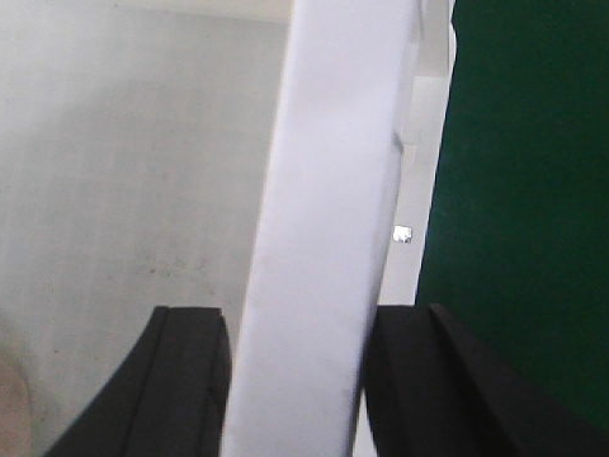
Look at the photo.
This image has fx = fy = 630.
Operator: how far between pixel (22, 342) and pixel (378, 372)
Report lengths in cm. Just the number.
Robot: 29
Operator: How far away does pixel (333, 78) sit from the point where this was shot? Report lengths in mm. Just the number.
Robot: 90
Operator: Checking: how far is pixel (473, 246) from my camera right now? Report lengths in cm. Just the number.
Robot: 38
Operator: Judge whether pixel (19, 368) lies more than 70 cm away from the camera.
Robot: No
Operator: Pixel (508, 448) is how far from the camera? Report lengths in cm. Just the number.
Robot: 7
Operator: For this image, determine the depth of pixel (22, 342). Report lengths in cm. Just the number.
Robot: 34
